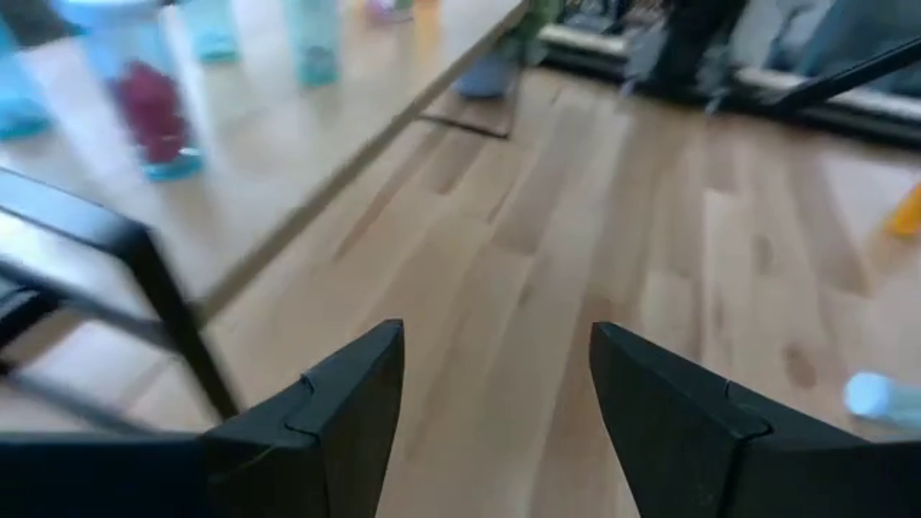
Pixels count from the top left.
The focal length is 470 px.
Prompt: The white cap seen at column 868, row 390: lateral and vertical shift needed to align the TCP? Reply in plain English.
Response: 9.4 in right and 4.6 in down to line up with the white cap seen at column 868, row 390.

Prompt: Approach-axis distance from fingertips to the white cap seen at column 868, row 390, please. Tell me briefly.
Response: Approximately 5.7 in.

